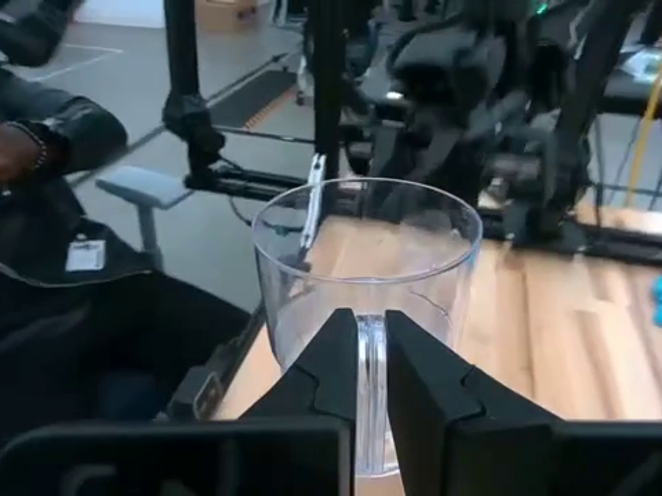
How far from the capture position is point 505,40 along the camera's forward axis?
338 mm

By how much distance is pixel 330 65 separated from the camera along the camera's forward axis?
25.47 inches

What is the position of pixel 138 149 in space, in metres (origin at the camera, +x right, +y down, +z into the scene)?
(-1.246, -0.638, 2.903)

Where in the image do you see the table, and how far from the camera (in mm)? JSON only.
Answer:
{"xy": [559, 331], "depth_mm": 577}

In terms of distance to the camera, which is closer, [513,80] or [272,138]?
[513,80]

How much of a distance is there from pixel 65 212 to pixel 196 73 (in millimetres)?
420

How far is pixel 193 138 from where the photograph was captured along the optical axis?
78.4 cm

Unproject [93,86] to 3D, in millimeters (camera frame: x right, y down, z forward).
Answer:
(-2028, -1382, 3816)

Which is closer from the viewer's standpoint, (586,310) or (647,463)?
(647,463)

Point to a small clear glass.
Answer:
(366, 262)

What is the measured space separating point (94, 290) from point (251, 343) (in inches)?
19.32

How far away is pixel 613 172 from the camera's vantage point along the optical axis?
107.07 inches

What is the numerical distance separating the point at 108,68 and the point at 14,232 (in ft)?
13.482

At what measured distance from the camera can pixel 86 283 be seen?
85.8 centimetres

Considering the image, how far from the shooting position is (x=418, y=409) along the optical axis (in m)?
0.078

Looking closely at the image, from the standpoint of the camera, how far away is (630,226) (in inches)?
30.10

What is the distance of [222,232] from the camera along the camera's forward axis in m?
2.141

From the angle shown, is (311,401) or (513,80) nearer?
(311,401)

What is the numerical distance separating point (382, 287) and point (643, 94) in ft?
3.566
